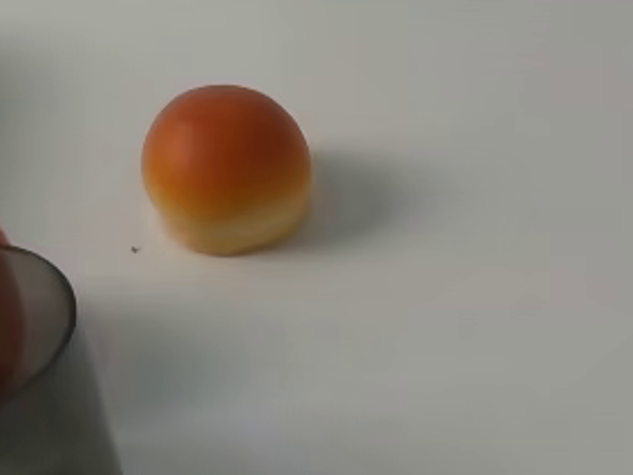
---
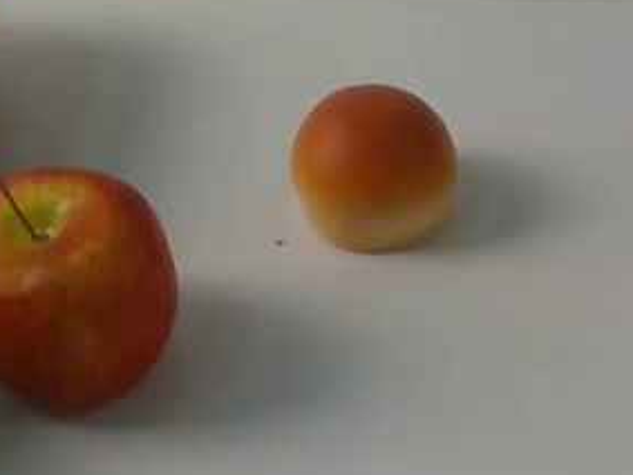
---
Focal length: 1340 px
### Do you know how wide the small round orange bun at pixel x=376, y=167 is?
0.066 meters

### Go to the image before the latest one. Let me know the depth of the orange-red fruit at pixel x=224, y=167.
0.510 meters

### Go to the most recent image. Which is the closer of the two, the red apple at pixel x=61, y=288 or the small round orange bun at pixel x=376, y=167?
the red apple

